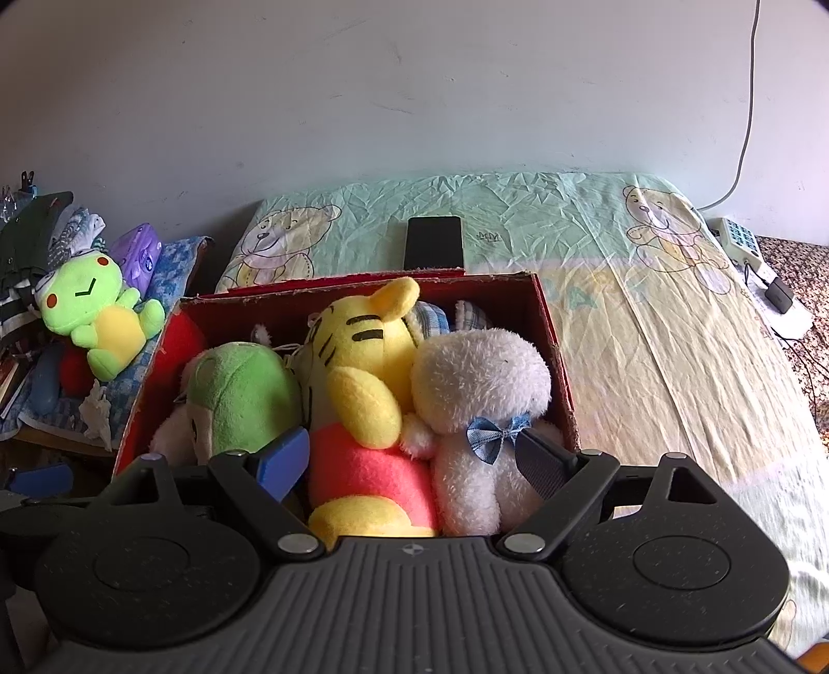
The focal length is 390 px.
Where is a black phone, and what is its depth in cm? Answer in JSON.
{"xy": [433, 239], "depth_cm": 49.0}
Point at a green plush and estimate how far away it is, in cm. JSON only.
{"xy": [243, 394], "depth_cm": 19.1}
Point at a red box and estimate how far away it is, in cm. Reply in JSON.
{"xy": [205, 321], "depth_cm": 29.9}
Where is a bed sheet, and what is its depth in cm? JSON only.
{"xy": [674, 363], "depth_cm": 35.1}
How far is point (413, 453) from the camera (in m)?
0.19
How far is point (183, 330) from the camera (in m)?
0.29
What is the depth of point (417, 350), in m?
0.21
